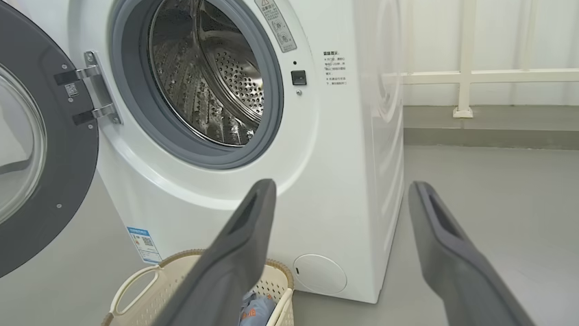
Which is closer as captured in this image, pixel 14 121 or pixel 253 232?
pixel 253 232

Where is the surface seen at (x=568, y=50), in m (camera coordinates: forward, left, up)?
(0.975, -0.904, 0.362)

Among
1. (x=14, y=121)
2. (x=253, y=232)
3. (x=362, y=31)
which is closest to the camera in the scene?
(x=253, y=232)

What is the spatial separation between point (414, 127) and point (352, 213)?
0.76 meters

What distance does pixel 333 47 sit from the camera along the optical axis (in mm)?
424

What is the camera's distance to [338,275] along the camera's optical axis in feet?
2.06

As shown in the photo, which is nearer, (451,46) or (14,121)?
(14,121)

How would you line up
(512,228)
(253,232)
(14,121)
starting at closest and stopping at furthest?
(253,232) → (14,121) → (512,228)

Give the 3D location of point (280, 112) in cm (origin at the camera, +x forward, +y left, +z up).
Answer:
(53.0, 1.4, 7.9)

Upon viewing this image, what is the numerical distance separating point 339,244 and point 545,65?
1.01 m

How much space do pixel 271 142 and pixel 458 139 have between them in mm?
847

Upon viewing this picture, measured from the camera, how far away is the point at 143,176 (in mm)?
709

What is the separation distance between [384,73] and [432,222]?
1.709 ft

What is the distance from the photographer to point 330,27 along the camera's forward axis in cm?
41.2

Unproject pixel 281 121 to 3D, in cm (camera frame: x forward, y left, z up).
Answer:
(53.9, 1.3, 6.6)

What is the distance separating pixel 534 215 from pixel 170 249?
0.86 m

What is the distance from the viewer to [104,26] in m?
0.57

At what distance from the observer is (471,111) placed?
1.19 metres

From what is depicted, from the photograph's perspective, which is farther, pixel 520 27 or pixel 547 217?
pixel 520 27

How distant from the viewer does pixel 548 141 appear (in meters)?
1.01

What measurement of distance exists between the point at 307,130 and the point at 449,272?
1.458ft

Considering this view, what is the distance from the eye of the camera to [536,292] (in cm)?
60.8

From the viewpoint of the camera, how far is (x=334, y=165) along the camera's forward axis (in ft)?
1.69
